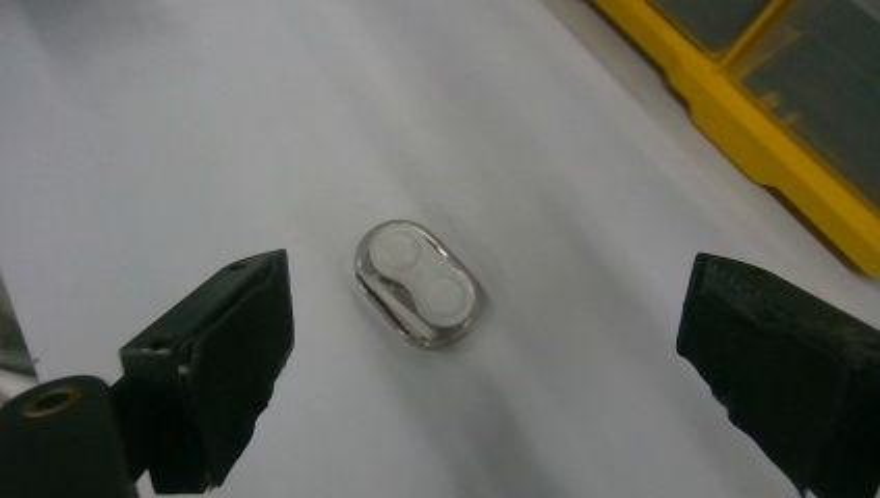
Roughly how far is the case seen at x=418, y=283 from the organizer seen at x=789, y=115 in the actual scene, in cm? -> ~20.4 cm
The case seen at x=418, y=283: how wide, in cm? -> 3.9 cm, roughly.
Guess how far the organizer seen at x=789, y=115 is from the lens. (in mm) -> It's 225 mm away.
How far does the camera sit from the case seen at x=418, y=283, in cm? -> About 20.4 cm from the camera.
